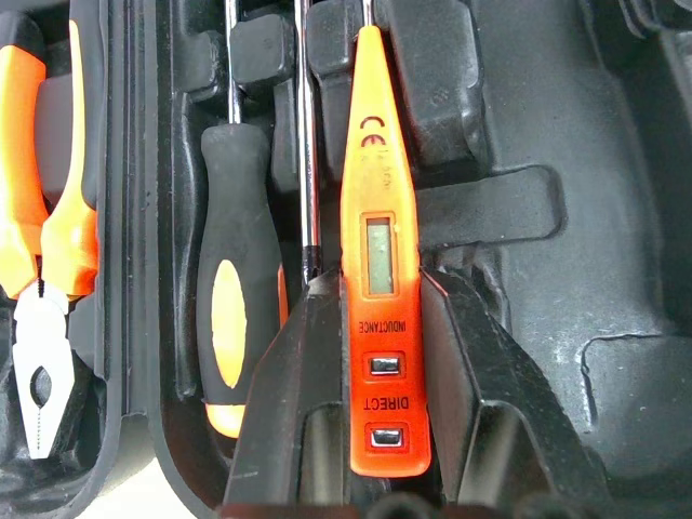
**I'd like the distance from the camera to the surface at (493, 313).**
Roughly 0.107 m

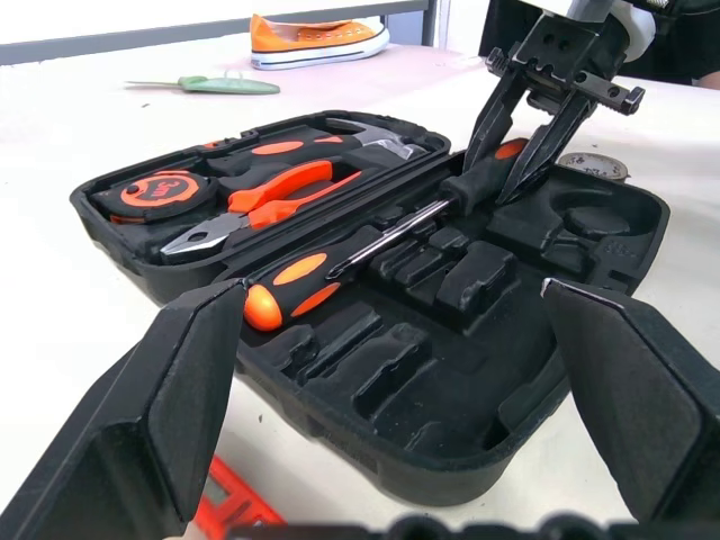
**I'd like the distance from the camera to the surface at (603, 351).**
Roughly 0.079 m

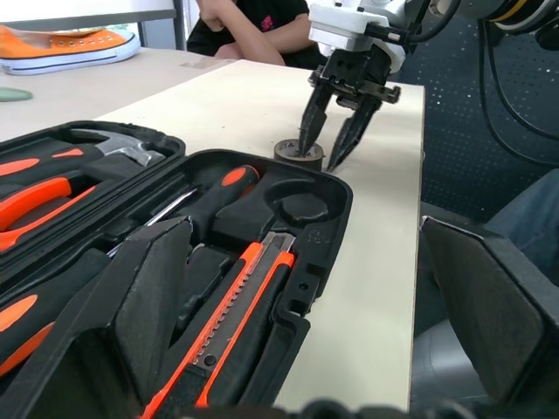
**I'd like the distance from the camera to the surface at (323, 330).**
Roughly 0.176 m

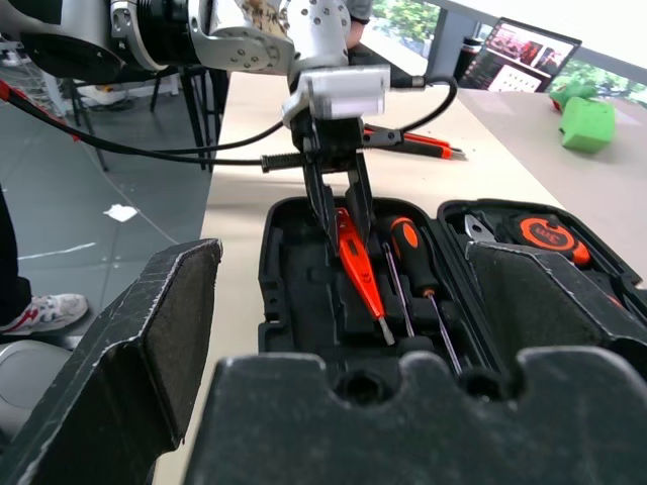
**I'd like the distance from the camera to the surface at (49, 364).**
Roughly 0.361 m

